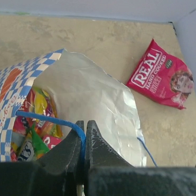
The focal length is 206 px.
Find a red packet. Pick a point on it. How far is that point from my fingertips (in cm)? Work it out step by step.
Where the fingertips would meet: pixel (86, 124), depth ~ 14.8 cm
Red packet: pixel (161, 73), depth ~ 67.1 cm
Forward = object depth - fingertip depth = 67.1 - 14.8 = 52.3 cm
Right of the fingertips ~ 21.6 cm
Down from the fingertips ~ -7.8 cm
Straight-line distance = sqrt(forward**2 + right**2 + down**2) = sqrt(52.3**2 + 21.6**2 + (-7.8)**2) = 57.1 cm
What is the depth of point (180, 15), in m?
0.876
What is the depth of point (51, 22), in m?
0.597
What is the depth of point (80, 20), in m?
0.652
